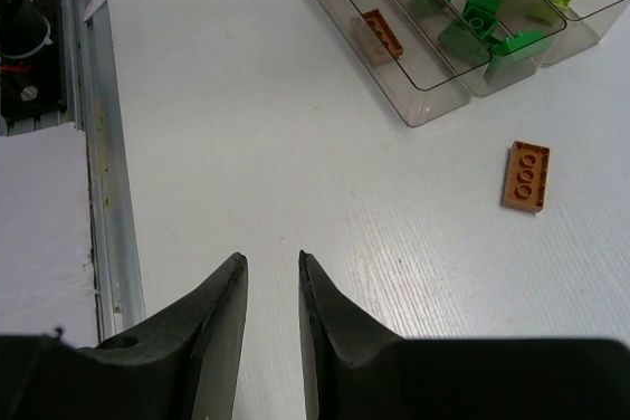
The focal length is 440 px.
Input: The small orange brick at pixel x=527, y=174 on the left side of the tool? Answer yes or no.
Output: No
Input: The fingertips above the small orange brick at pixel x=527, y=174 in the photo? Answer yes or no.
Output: No
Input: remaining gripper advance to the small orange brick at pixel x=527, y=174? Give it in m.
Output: 0.201 metres
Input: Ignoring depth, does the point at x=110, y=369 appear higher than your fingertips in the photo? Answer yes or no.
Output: No
